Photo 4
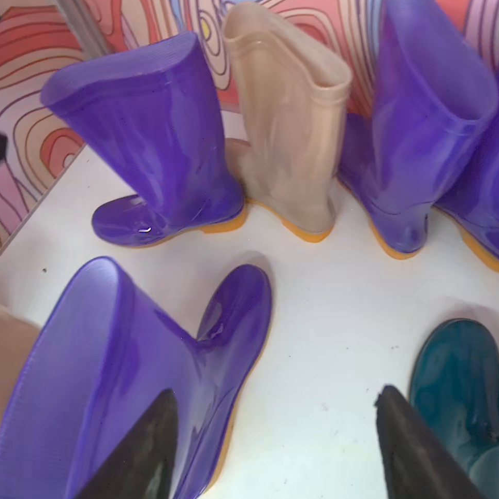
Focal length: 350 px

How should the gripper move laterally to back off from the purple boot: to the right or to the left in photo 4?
Left.

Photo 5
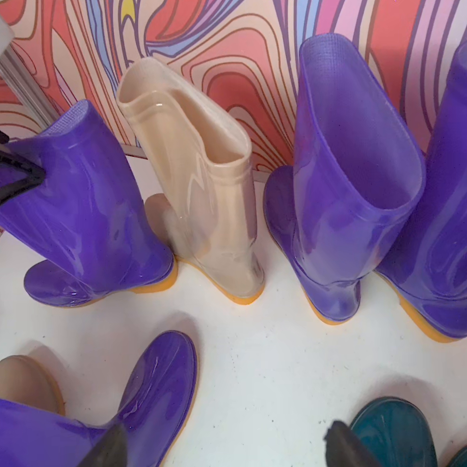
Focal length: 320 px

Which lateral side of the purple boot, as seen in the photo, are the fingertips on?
Left.

